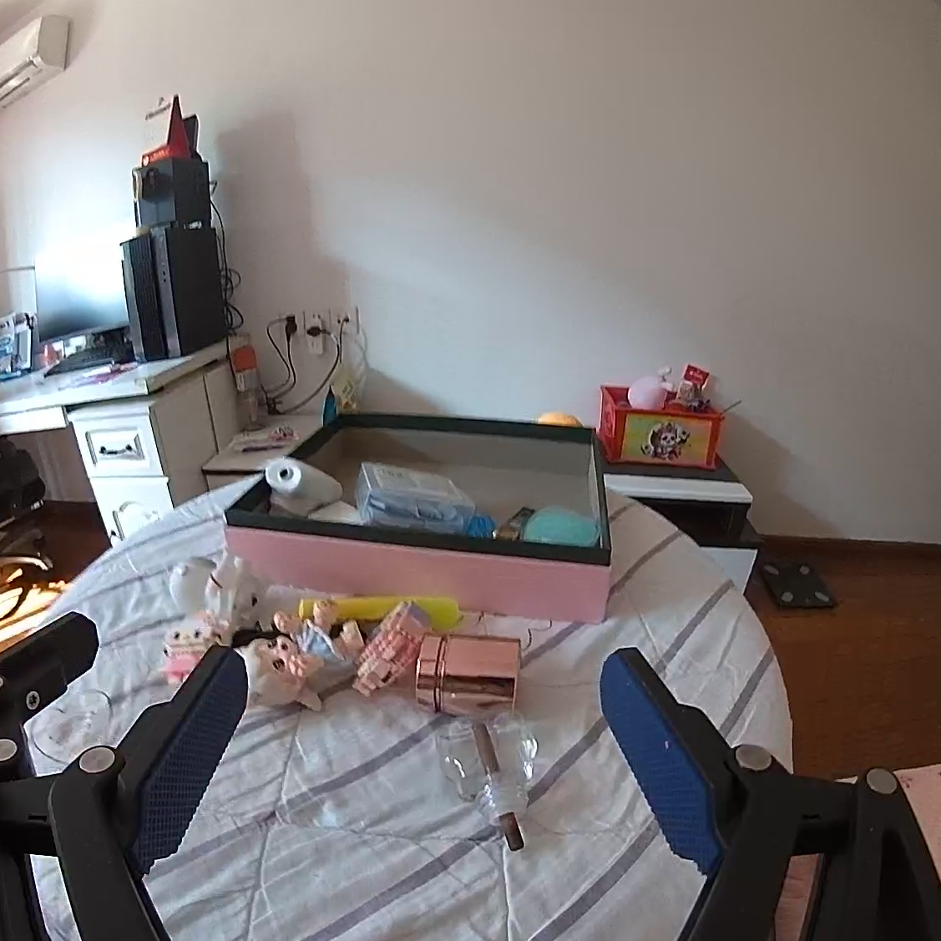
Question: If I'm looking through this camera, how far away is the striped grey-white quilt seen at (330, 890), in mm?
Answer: 179 mm

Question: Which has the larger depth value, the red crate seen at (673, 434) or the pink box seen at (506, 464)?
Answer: the red crate

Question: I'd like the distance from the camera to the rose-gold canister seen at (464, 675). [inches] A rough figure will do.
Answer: 10 in

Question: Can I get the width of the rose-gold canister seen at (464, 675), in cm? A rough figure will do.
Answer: 5 cm

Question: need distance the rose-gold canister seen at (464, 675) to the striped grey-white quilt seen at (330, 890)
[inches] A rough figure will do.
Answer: 5 in

